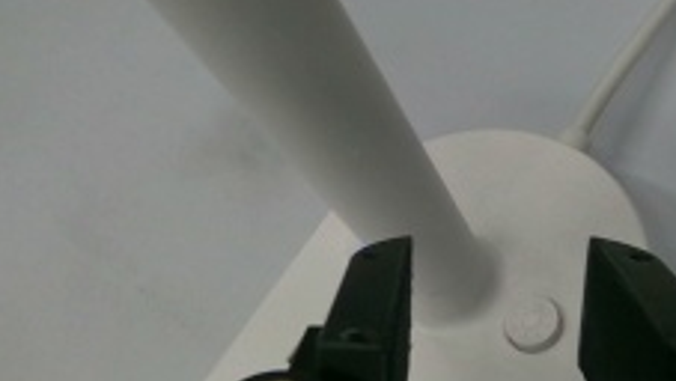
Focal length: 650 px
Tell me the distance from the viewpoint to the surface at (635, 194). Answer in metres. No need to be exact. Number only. 0.19
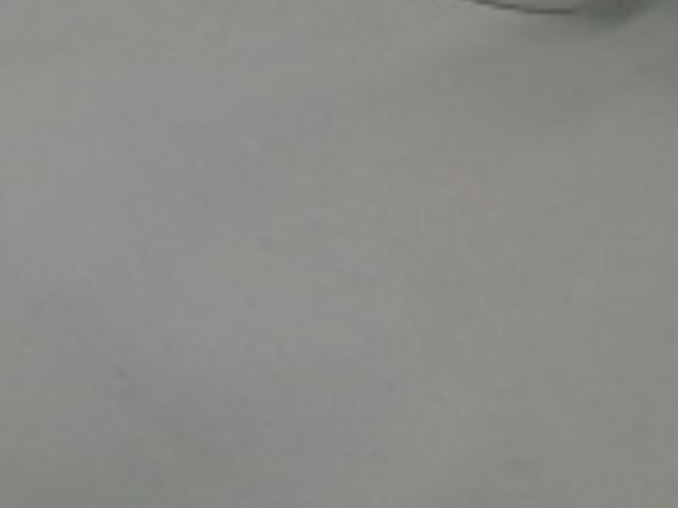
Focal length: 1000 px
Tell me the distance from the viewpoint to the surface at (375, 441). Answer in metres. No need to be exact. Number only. 0.19
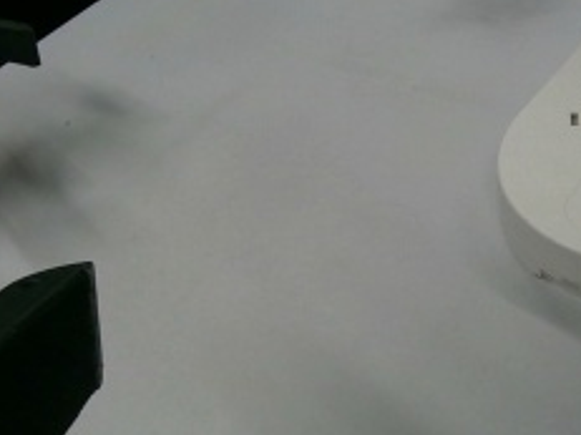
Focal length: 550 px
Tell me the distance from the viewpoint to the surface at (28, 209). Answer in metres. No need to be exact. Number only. 0.35
